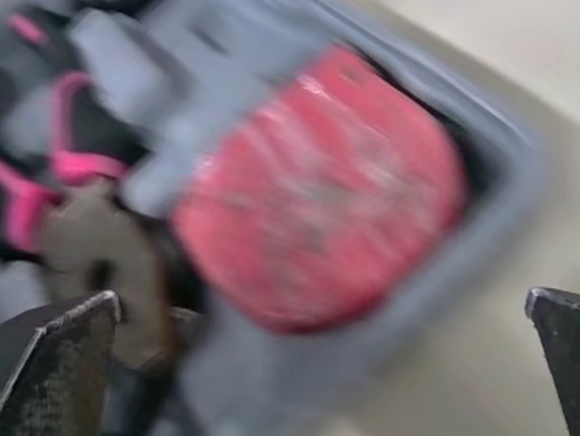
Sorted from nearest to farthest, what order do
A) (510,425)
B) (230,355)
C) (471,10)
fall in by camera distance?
(510,425) < (230,355) < (471,10)

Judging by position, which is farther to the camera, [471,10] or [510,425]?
[471,10]

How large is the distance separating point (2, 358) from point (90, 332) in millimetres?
23

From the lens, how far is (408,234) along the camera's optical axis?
112 millimetres

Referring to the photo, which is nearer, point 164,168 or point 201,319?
point 201,319

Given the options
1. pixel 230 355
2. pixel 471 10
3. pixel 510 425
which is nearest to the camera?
pixel 510 425

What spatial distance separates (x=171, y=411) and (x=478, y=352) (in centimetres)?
6.3

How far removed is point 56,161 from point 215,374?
0.082 meters

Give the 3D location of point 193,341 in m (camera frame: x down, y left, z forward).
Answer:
(0.027, 0.021, 0.131)

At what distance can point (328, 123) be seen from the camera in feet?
0.427

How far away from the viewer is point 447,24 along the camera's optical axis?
0.150 meters

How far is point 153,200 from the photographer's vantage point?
0.501 ft

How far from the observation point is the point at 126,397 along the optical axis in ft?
0.415

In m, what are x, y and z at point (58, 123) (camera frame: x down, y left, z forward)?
(-0.027, 0.066, 0.171)

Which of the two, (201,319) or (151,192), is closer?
(201,319)

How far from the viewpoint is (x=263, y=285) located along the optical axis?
123 mm

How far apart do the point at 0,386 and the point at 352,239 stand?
2.80 inches

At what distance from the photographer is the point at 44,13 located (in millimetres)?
210

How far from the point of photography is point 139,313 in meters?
0.135

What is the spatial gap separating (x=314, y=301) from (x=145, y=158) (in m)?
0.071

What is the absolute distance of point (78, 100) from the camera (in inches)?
6.94

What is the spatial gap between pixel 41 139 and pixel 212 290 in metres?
0.083

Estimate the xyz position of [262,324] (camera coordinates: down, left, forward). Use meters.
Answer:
(0.022, 0.006, 0.121)
